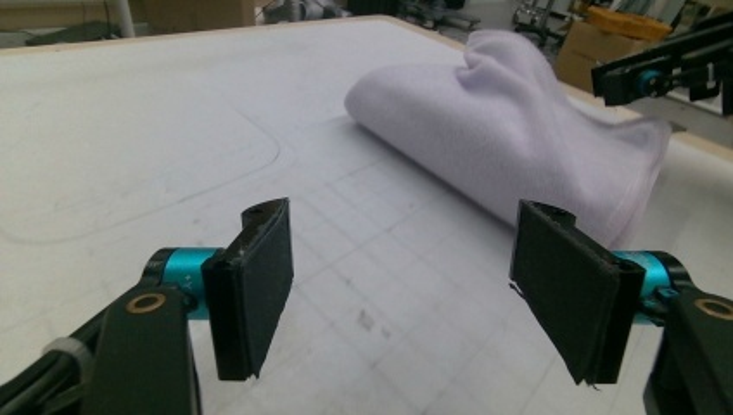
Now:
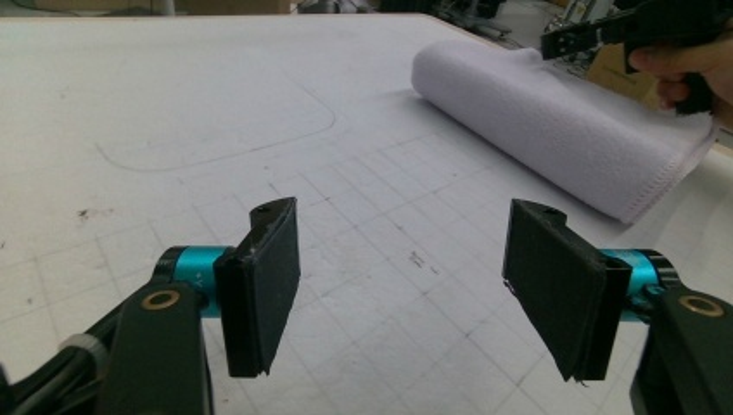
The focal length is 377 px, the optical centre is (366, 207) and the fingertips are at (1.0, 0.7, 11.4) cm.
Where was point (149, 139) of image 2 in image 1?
[57, 199]
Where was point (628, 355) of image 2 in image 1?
out of view
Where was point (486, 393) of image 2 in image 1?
out of view
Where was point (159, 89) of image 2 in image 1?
[77, 133]
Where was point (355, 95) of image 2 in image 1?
[303, 120]
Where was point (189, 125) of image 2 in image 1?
[108, 176]
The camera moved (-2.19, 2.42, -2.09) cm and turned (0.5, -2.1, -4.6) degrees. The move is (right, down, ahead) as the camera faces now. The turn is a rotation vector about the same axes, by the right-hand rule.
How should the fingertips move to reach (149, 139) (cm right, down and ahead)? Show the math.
Match in image 1: (57, 199)
Lens distortion: small
With the camera's turn undone = (57, 199) rotated by (-0.5, 2.1, 4.6) degrees = (81, 179)
Shift in x = 81 - 149 = -68 px
Pixels from centre = 81 - 366 = -285 px
Depth = (focal length · move right - pixels from centre · move ahead) / shift = (377 · (-2.19) - (-285) · (-2.09)) / (-68) = (-825.63 - 595.65) / (-68) = -1421.28 / (-68) = 20.9 cm
Right of the camera ≈ -12.2 cm
Down from the camera ≈ -3.8 cm
Offset = (right, down, depth) - fingertips = (-12.2, -3.8, 20.9) - (1.0, 0.7, 11.4) = (-13.2, -4.5, 9.5) cm
Between the fingers? no
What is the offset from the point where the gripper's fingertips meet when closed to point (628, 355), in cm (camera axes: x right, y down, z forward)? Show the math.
Match in image 1: out of view, so can't triangulate
Depth ≈ 15.8 cm
Right of the camera ≈ 11.1 cm
Down from the camera ≈ 6.3 cm
Offset = (right, down, depth) - fingertips = (11.1, 6.3, 15.8) - (1.0, 0.7, 11.4) = (10.1, 5.6, 4.4) cm
Between the fingers? no
